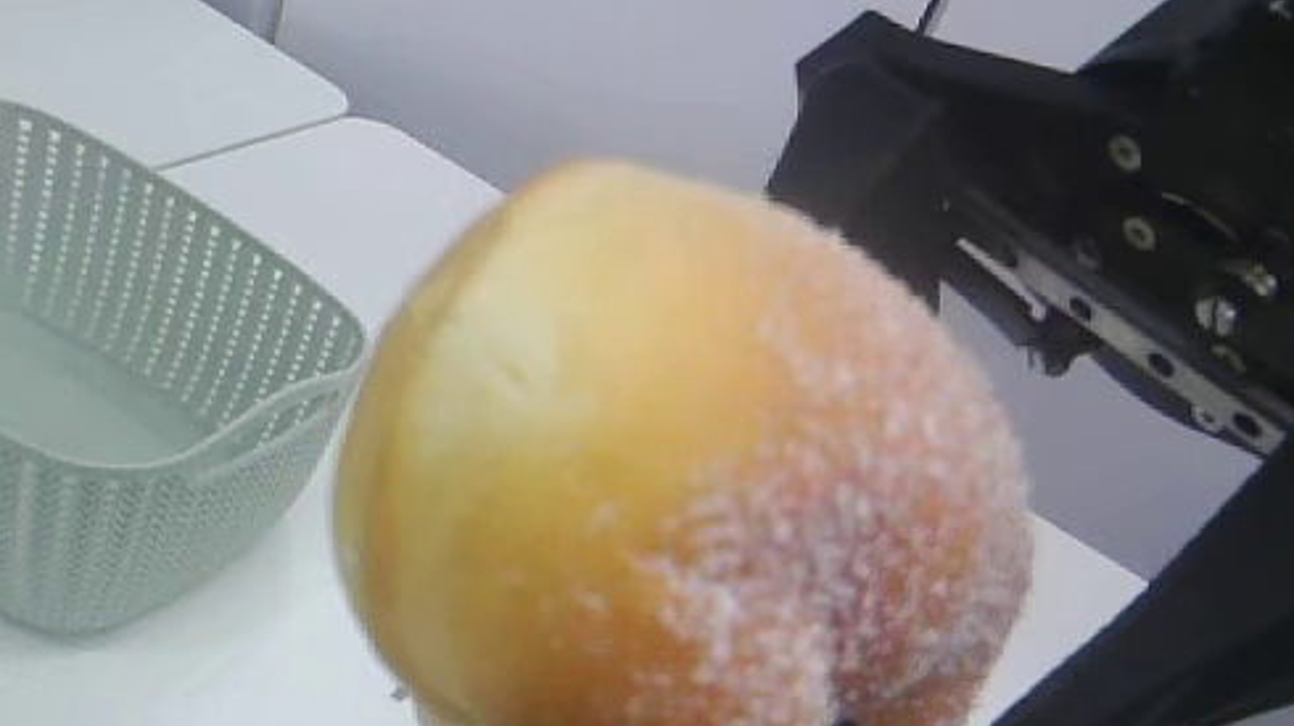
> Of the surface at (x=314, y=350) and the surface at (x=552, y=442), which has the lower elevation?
the surface at (x=314, y=350)
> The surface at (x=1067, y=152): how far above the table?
32 centimetres
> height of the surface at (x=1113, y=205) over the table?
32 centimetres
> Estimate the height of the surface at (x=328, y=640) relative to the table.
0 centimetres
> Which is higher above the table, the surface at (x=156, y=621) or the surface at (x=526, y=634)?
the surface at (x=526, y=634)
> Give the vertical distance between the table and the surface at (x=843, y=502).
32 centimetres
